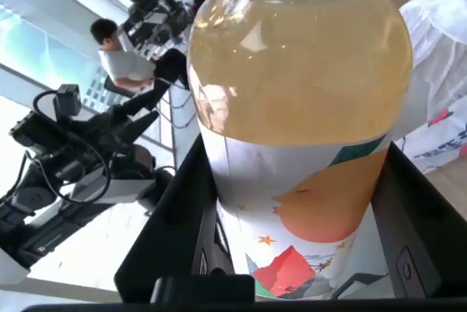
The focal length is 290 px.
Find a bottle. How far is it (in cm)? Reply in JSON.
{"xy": [301, 50], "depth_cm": 6.9}
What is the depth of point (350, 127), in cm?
7.4
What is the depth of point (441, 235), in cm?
7.4
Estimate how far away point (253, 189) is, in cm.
8.9
